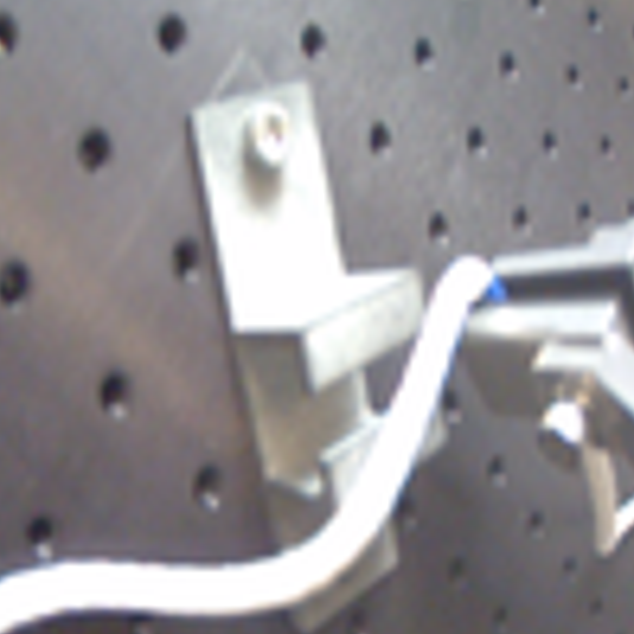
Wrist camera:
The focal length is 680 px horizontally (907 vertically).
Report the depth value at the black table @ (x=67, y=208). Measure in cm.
11.8 centimeters
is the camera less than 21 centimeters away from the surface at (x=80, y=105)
Yes
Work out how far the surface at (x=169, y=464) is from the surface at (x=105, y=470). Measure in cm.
1.3 centimeters
